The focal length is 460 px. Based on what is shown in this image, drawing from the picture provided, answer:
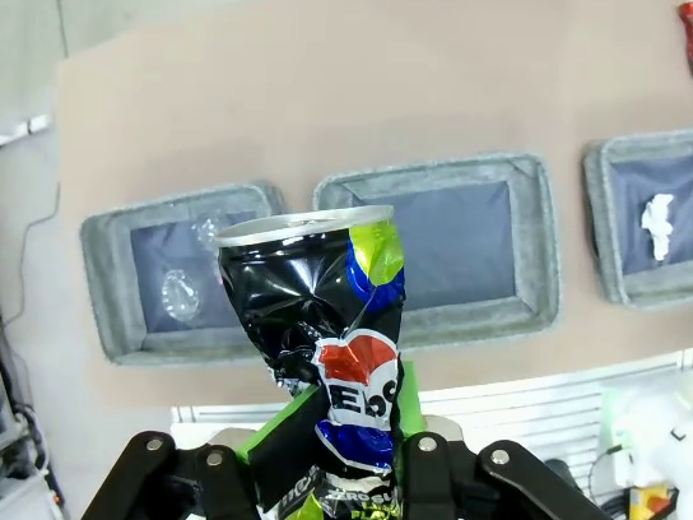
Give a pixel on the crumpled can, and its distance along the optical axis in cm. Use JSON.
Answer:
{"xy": [324, 343], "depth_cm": 11.3}

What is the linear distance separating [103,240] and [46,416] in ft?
5.671

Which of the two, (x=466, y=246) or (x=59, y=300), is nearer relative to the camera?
(x=466, y=246)

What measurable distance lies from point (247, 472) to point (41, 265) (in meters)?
2.009

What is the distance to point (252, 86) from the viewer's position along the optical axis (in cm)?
60.8

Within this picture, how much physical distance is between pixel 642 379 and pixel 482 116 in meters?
0.572

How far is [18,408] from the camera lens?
5.746ft

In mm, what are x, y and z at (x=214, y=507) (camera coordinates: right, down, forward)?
(-28, 54, 88)

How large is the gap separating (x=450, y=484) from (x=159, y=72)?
0.693 meters

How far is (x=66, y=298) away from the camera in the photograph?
5.467 feet

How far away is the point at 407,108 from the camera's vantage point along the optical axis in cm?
59.0

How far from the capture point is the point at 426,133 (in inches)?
23.30

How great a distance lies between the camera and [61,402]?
174.1 cm

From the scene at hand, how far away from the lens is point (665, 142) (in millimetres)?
496

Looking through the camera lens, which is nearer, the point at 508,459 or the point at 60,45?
the point at 508,459

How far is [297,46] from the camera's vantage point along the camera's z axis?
0.595 metres

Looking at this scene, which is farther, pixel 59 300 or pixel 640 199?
pixel 59 300

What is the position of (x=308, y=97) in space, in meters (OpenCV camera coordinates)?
(-0.050, -0.221, 0.602)
